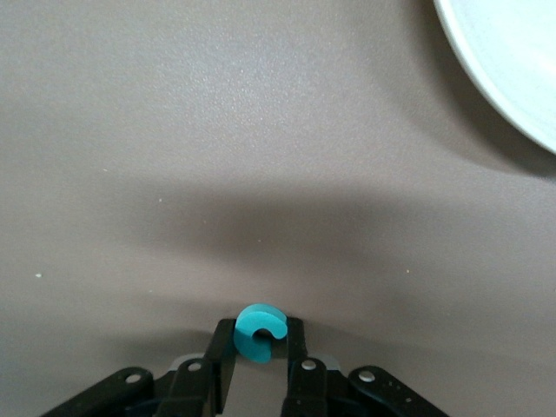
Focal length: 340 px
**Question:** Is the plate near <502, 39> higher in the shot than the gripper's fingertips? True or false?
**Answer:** true

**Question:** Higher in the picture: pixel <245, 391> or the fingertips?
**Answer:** the fingertips

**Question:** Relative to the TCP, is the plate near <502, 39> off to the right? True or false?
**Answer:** true

